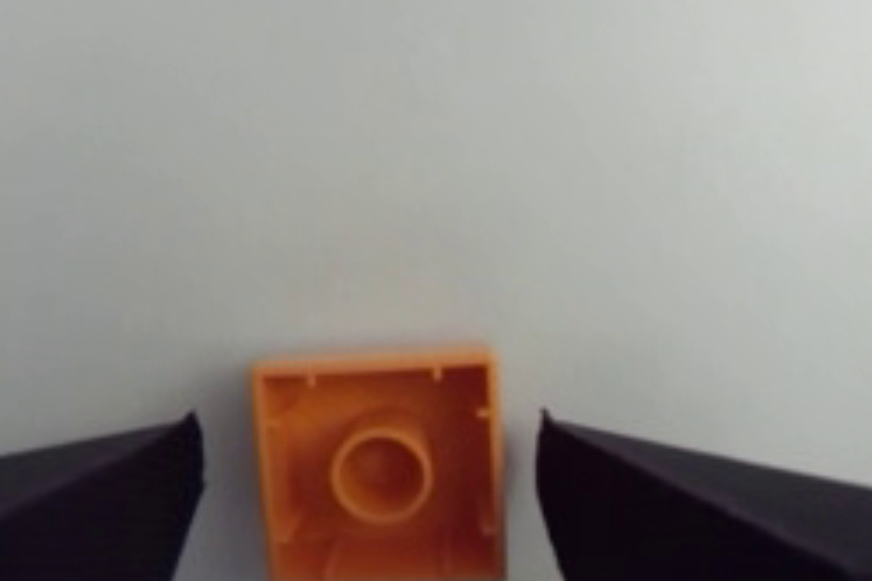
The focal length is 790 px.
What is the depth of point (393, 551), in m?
0.11
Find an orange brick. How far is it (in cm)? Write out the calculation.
Position in the image: (372, 418)
Opposite edges: (261, 477), (498, 463)
Size in pixels = sqrt((498 - 261)^2 + (477 - 463)^2) = 237 px
Real size: about 3.4 cm
Depth = focal length * real size / size in pixels = 790 * 3.4 / 237 = 11.3 cm
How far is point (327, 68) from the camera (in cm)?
12.4
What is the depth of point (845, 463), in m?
0.11
